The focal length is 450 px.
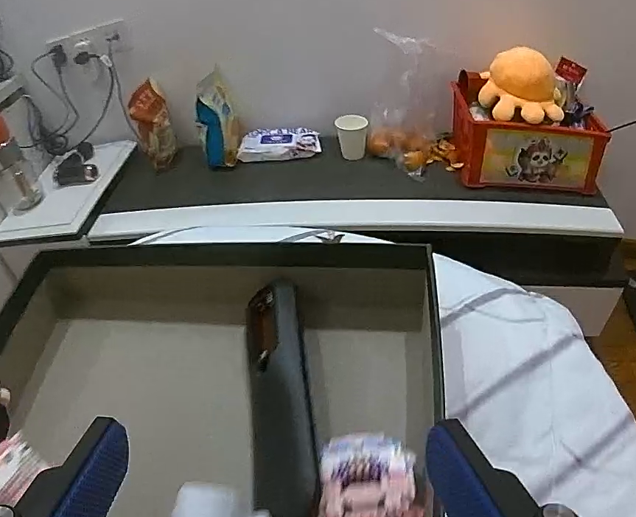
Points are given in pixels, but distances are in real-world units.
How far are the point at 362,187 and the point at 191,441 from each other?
0.77 metres

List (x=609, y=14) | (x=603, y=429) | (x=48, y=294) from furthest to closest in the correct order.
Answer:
1. (x=609, y=14)
2. (x=48, y=294)
3. (x=603, y=429)

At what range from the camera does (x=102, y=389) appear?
0.27 m

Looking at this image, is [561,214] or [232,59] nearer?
[561,214]

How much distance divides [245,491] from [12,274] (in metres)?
1.10

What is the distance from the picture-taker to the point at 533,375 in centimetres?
24.9

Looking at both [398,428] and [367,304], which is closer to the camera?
[398,428]

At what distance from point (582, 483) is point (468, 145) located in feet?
2.65

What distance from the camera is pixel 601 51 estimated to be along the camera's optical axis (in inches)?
34.48

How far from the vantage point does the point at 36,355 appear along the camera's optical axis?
0.28 meters

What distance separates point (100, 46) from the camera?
967 mm

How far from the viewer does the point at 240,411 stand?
249mm

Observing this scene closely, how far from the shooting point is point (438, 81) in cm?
100.2

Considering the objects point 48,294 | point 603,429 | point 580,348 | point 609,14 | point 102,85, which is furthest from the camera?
point 102,85

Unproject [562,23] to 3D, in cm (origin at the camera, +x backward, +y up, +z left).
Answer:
(-85.4, 56.3, -58.2)

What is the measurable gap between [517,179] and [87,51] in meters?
1.07

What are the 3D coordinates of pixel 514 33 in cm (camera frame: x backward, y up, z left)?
(-89.5, 52.8, -46.1)

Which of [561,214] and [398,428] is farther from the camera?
[561,214]

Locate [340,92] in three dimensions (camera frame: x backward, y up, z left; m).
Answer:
(-1.046, 0.400, -0.060)

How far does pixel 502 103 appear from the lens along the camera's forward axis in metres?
0.83

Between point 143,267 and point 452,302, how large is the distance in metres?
0.21

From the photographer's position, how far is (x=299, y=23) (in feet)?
3.08
